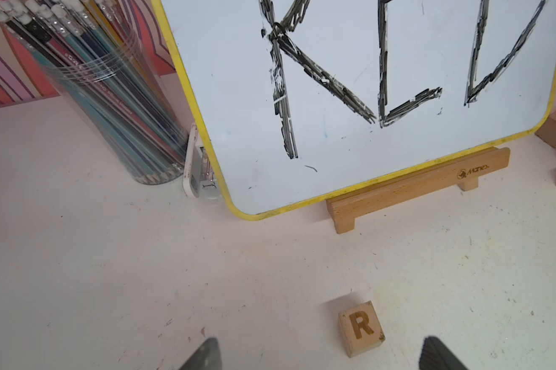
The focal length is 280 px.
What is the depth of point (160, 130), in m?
0.306
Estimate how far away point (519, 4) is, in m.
0.241
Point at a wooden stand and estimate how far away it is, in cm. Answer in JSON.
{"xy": [461, 171], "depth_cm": 27.4}
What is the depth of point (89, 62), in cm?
23.1
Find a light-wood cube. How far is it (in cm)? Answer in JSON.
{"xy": [360, 326], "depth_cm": 22.5}
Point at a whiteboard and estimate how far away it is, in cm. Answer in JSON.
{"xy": [391, 59], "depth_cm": 23.0}
